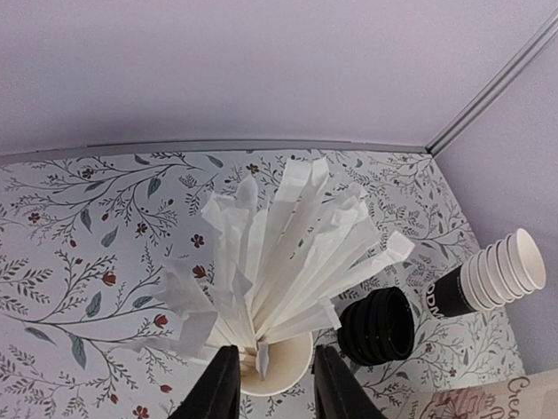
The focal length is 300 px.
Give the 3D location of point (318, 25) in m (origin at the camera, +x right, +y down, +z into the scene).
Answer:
(0.050, -0.231, 0.330)

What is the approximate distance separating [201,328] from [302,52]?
361 millimetres

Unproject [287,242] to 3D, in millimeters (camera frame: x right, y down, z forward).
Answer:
(4, 16, 147)

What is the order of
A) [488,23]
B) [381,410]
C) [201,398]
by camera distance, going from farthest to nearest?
[488,23] > [381,410] > [201,398]

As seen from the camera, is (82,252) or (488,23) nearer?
(82,252)

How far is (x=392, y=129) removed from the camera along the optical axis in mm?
608

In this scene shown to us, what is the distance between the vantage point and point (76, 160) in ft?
1.124

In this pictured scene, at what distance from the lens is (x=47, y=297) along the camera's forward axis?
25.3 centimetres

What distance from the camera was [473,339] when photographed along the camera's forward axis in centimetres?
44.9

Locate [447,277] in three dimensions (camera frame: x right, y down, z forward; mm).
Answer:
(257, 104, 405)

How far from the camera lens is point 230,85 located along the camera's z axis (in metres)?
0.382

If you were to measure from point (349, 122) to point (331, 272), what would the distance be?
1.457 ft

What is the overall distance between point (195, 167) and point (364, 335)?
0.308 meters

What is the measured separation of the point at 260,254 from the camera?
5.65 inches

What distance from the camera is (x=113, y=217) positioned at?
1.083ft

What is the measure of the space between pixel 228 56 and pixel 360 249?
0.973 ft

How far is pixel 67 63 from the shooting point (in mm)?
255

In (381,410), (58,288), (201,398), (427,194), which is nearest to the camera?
(201,398)

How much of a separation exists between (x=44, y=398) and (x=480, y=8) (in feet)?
2.569

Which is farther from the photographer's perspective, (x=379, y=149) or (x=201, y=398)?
(x=379, y=149)

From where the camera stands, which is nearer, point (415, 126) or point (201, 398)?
point (201, 398)

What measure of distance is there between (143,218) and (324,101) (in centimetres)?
32.8

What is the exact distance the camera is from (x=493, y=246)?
1.112 ft
